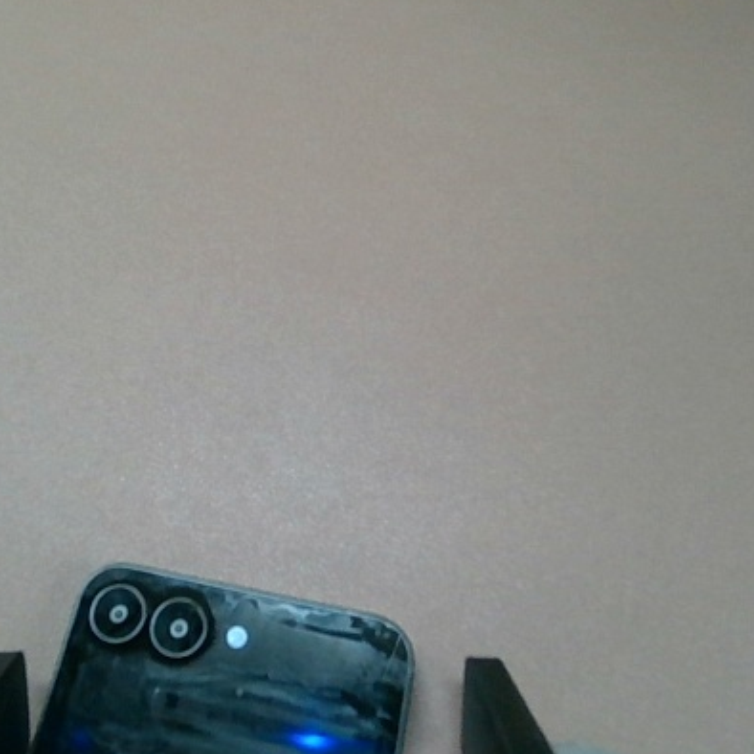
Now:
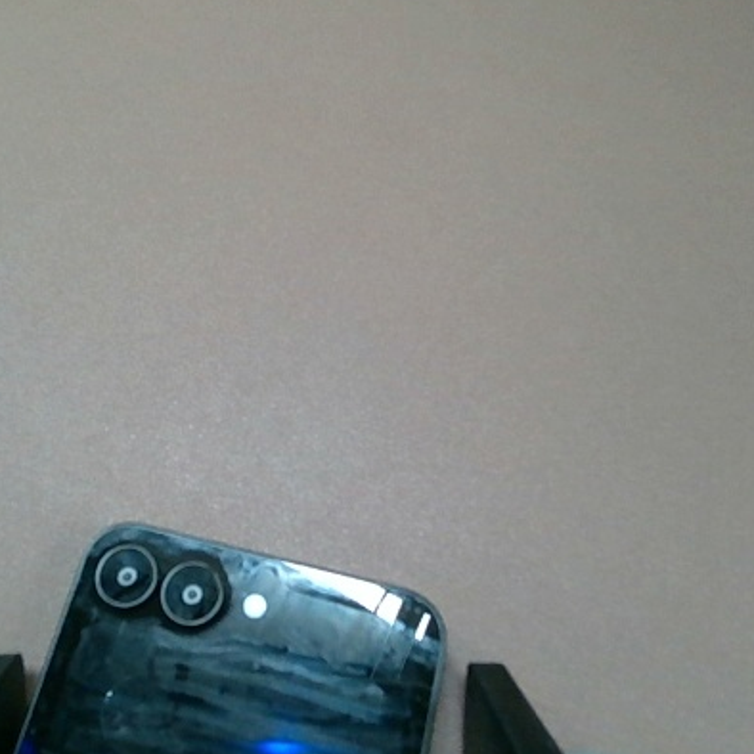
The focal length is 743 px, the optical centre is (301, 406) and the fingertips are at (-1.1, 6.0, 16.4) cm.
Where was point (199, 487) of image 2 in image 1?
[186, 523]
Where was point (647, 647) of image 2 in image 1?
[634, 645]
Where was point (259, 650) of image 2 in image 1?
[242, 678]
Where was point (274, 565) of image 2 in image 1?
[254, 598]
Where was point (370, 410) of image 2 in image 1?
[344, 442]
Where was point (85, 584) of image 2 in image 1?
[80, 622]
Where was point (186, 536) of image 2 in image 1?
[172, 574]
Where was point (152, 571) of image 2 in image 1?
[141, 608]
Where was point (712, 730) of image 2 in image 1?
[697, 724]
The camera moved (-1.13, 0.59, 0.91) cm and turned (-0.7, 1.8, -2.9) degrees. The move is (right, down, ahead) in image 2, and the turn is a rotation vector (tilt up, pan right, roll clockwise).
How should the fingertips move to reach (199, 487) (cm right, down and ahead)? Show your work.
Same point in image 1: (186, 523)
Lens distortion: small
Without the rotation = (186, 523) rotated by (0.7, -1.8, 2.9) degrees = (157, 508)
Shift in x = 157 - 199 = -42 px
Pixels from centre = 157 - 301 = -144 px
Depth = (focal length · move right - pixels from centre · move ahead) / shift = (743 · (-1.13) - (-144) · 0.91) / (-42) = (-839.59 - (-131.04)) / (-42) = -708.55 / (-42) = 16.9 cm
Right of the camera = (x - centre x) · depth / focal length = (199 - 301) · 16.9 / 743 = -2.3 cm
Down from the camera = (y - centre y) · depth / focal length = (487 - 406) · 16.9 / 743 = 1.8 cm
From the fingertips = (right, down, depth) - fingertips = (-2.3, 1.8, 16.9) - (-1.1, 6.0, 16.4) = (-1.2, -4.2, 0.5) cm
Between the fingers? no
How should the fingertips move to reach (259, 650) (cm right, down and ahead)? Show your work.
Same point in image 1: (242, 678)
Lens distortion: small
Without the rotation = (242, 678) rotated by (0.7, -1.8, 2.9) degrees = (205, 665)
Shift in x = 205 - 259 = -54 px
Pixels from centre = 205 - 301 = -96 px
Depth = (focal length · move right - pixels from centre · move ahead) / shift = (743 · (-1.13) - (-96) · 0.91) / (-54) = (-839.59 - (-87.36)) / (-54) = -752.23 / (-54) = 13.9 cm
Right of the camera = (x - centre x) · depth / focal length = (259 - 301) · 13.9 / 743 = -0.8 cm
Down from the camera = (y - centre y) · depth / focal length = (650 - 406) · 13.9 / 743 = 4.6 cm
From the fingertips = (right, down, depth) - fingertips = (-0.8, 4.6, 13.9) - (-1.1, 6.0, 16.4) = (0.3, -1.4, -2.5) cm
Between the fingers? maybe
